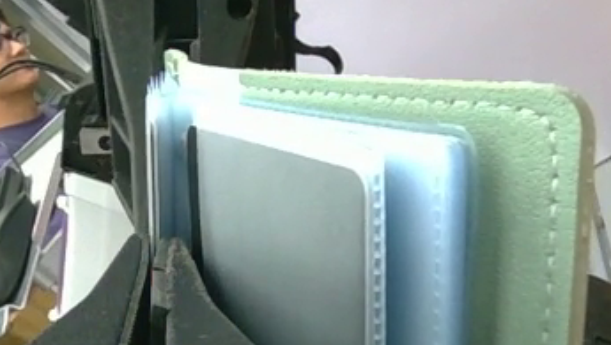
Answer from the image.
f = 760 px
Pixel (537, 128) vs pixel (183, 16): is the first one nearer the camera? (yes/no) yes
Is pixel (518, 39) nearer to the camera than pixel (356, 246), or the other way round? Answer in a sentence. Between pixel (356, 246) and pixel (518, 39), the lens is nearest to pixel (356, 246).
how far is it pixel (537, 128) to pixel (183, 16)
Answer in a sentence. A straight line from pixel (537, 128) to pixel (183, 16) would be 16.0 cm long.
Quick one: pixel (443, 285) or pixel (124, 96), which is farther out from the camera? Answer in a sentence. In terms of distance to the camera, between pixel (124, 96) and pixel (443, 285) the larger belongs to pixel (124, 96).
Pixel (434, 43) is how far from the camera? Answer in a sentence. In camera coordinates, pixel (434, 43) has a depth of 69.2 cm.
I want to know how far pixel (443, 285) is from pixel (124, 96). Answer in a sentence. The estimated distance from pixel (124, 96) to pixel (443, 285) is 15.1 cm.
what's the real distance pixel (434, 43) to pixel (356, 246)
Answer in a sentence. The Euclidean distance from pixel (434, 43) to pixel (356, 246) measures 61.7 cm.
